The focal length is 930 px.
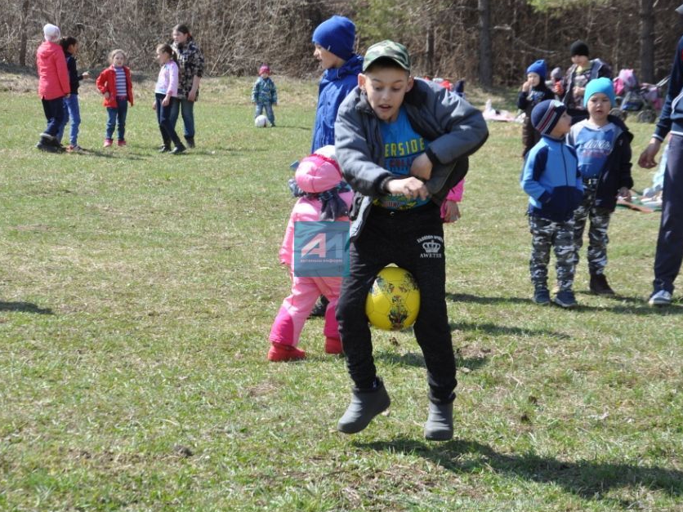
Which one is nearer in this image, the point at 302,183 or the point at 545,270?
the point at 302,183

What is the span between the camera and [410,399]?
5.06m

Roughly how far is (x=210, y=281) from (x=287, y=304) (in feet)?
7.80

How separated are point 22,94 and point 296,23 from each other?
41.6ft

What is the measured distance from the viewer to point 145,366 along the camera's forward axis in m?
5.61

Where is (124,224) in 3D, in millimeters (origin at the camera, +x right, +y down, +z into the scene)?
(-2477, -364, 10588)

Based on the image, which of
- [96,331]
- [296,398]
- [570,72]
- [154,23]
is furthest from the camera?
[154,23]

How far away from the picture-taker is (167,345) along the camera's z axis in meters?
6.11

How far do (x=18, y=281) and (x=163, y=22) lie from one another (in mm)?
27829

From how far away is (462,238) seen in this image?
11062 millimetres

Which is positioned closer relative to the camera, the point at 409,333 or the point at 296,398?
the point at 296,398

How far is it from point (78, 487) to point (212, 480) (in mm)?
559

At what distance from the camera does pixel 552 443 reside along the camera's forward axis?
15.0 ft

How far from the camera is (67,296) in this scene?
7248 mm

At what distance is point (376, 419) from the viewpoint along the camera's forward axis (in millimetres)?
4800

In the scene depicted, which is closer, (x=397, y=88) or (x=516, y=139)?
(x=397, y=88)

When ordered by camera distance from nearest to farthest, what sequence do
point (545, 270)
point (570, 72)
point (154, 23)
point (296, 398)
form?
point (296, 398), point (545, 270), point (570, 72), point (154, 23)

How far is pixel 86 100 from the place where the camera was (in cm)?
2637

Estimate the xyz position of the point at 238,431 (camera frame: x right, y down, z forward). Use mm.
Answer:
(-503, 861, 4563)

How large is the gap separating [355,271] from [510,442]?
1155 millimetres

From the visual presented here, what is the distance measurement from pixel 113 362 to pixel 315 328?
1.68 metres

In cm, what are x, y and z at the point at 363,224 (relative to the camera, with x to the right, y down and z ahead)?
(10, -14, 423)

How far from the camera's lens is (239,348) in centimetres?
618
